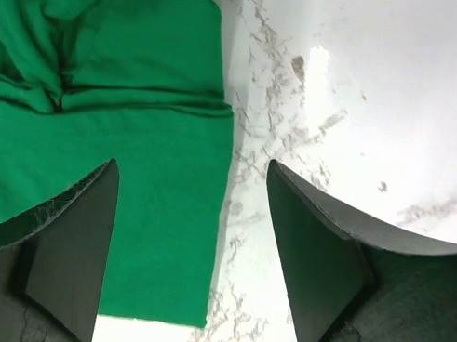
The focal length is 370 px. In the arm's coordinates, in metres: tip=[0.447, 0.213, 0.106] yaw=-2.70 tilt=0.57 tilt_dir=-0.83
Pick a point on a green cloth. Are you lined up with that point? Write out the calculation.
Green cloth: pixel (69, 18)
Where the gripper would land: (216, 115)
Offset right in the picture: about -0.080 m
Offset up in the picture: about 0.058 m
Picture right, in the arm's axes = (cos(yaw), sin(yaw)) = (cos(-2.70), sin(-2.70)) = (-0.904, -0.427)
Picture up, in the arm's axes = (-sin(yaw), cos(yaw)) = (0.427, -0.904)
Move = offset right * picture right + offset up * picture up = -0.080 * (-0.904, -0.427) + 0.058 * (0.427, -0.904) = (0.097, -0.018) m
New position = tip + move = (0.447, 0.213) + (0.097, -0.018) = (0.544, 0.195) m
Distance to move = sqrt(0.097^2 + (-0.018)^2) = 0.099 m
Lined up (within 0.02 m)? 0.099 >= 0.02, so no
